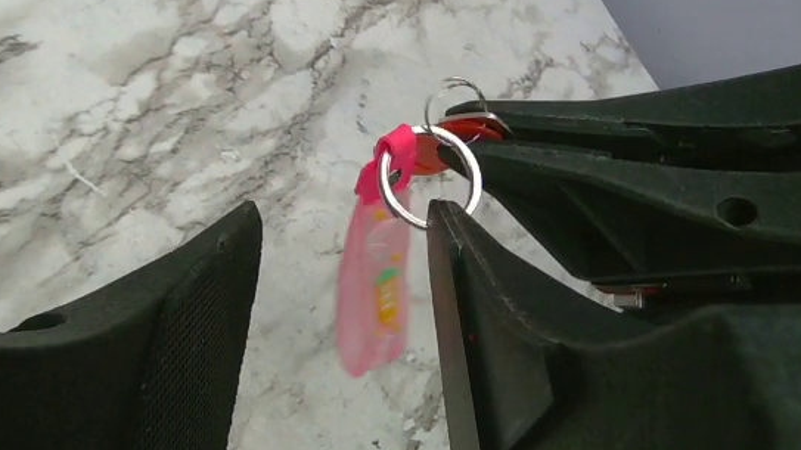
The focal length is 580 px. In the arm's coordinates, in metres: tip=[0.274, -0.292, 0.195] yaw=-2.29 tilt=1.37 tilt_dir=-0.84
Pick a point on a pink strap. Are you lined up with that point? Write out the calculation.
Pink strap: pixel (399, 142)
Spot straight below the gripper: (164, 316)
Error right in the image ≈ 0.013 m
Error up in the image ≈ 0.022 m
Image right, in the arm's axes = (cos(yaw), sin(yaw)) = (cos(-2.29), sin(-2.29)) = (-0.659, -0.752)
Image up, in the arm's axes = (-sin(yaw), cos(yaw)) = (0.752, -0.659)
Move = error right × image right + error up × image up = 0.013 × (-0.659, -0.752) + 0.022 × (0.752, -0.659) = (0.008, -0.024) m
Goal = tip + move = (0.274, -0.292) + (0.008, -0.024) = (0.282, -0.316) m
Length of the move = √(0.008² + (-0.024)²) = 0.025 m
Lined up (within 0.02 m)? 0.025 ≥ 0.02, so no
